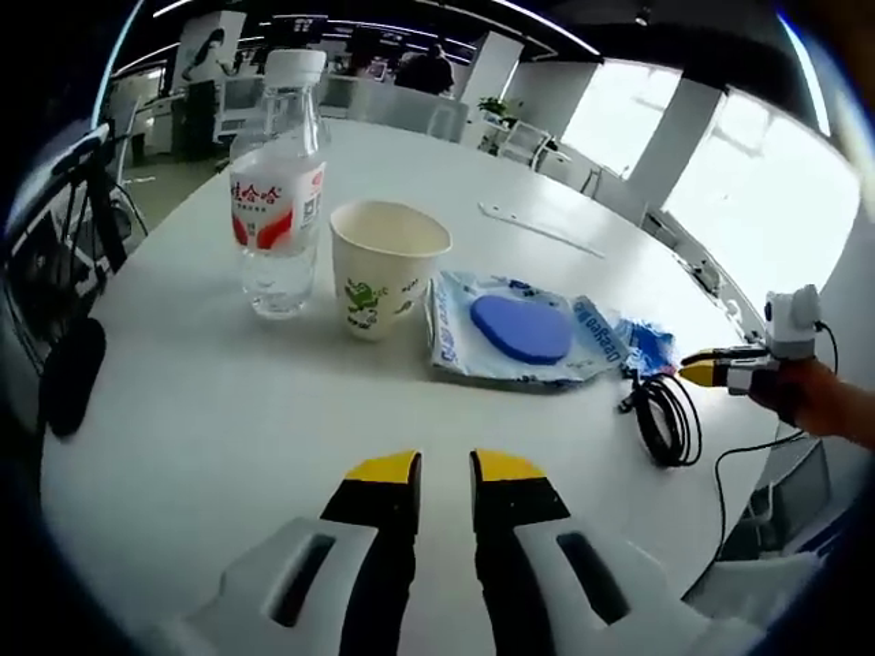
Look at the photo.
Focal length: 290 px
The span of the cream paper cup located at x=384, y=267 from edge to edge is 60 millimeters.
